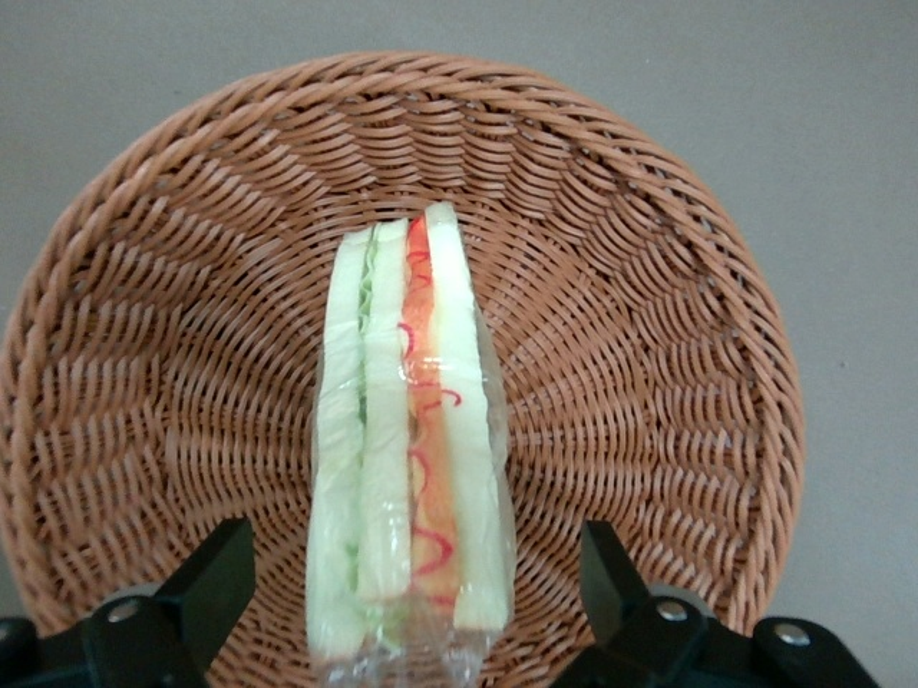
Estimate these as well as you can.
1. Measured only along the gripper's pointing direction, how far away from the fingertips is the basket located at (646, 360)? Report lengths in cm. Leave out the unit.
8.4
2. Which way is the basket located at (646, 360) from the fingertips, left or right, and how far? Report lengths in cm.
right by 9.2
3. From the camera's perspective on the wrist, up or down to point at the basket located at (646, 360)?
up
